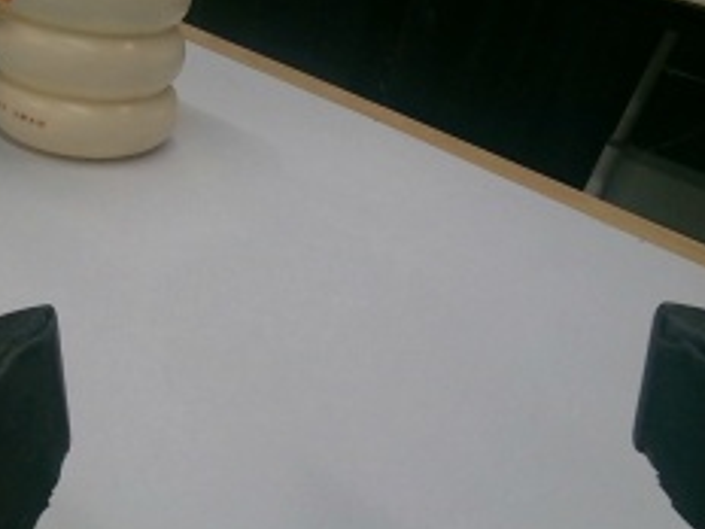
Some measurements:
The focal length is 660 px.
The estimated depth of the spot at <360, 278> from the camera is 12.0 inches.
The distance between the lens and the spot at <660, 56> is 59.0 inches.
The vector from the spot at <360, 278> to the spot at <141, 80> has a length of 5.8 inches.
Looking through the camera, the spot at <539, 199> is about 17.6 inches away.
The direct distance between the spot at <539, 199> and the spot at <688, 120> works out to 52.1 inches.
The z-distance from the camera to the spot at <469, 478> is 8.5 inches.
